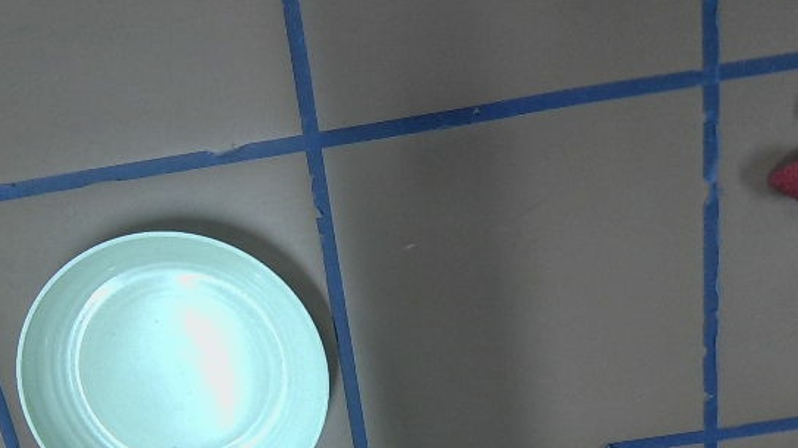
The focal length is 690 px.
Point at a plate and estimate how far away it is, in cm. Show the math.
Location: (169, 351)
Opposite edges: (18, 347), (326, 402)
Apparent size = sqrt((326 - 18)**2 + (402 - 347)**2) = 313 px
Physical size ~ 19.6 cm
Distance from the camera = focal length * physical size / apparent size = 690 * 19.6 / 313 = 43.2 cm
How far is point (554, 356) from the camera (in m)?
0.455
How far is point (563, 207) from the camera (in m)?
0.427
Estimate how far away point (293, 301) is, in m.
0.425
